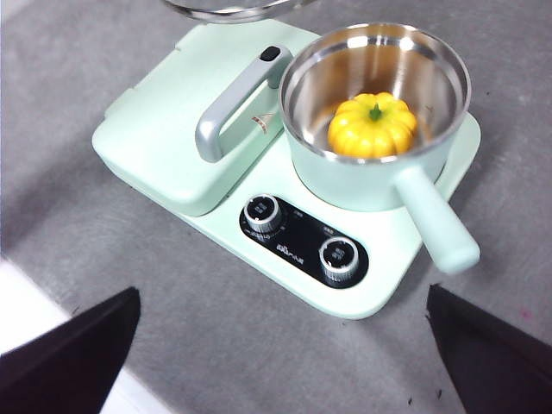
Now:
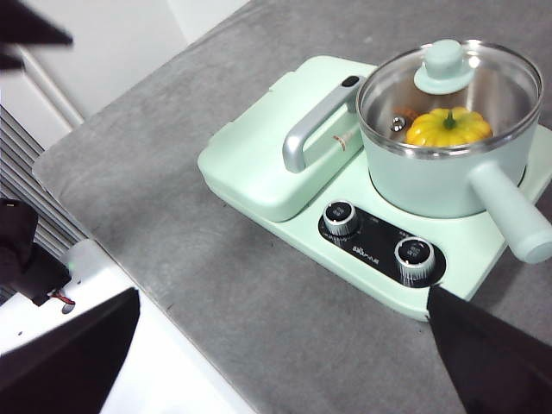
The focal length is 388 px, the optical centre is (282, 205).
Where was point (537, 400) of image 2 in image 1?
on the gripper
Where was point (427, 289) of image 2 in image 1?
[350, 291]
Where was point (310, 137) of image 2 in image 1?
[227, 121]
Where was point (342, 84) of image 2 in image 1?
[261, 57]
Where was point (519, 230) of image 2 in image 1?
[441, 244]
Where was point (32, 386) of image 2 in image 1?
on the gripper
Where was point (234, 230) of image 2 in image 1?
[144, 217]
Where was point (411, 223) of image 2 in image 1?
[335, 217]
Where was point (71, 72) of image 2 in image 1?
out of view
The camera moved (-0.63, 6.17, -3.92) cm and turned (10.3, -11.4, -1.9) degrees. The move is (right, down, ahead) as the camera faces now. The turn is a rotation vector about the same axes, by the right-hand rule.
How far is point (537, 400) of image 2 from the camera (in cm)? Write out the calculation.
Same point in image 1: it moves with the camera, so can't triangulate
Depth: about 7.5 cm
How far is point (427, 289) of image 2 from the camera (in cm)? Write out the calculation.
Same point in image 1: (350, 291)
Lens distortion: small
With the camera's turn undone = (350, 291) rotated by (-10.3, 11.4, 1.9) degrees = (436, 380)
Shift in y = 380 - 289 = 91 px
Pixels from centre = 380 - 205 = 175 px
Depth = (focal length * move down - pixels from centre * move ahead) / shift = (388 * 6.17 - 175 * (-3.92)) / 91 = (2393.96 - (-686)) / 91 = 3079.96 / 91 = 33.8 cm
